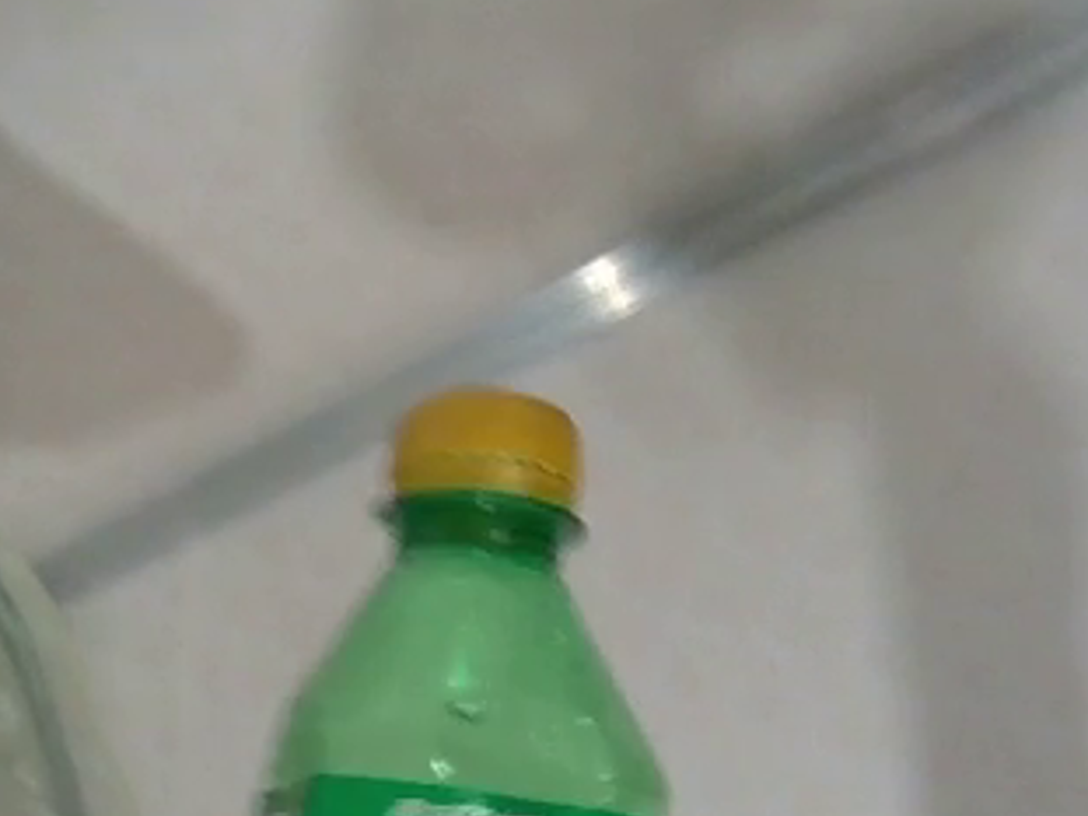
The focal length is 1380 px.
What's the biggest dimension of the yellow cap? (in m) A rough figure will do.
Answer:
0.03 m
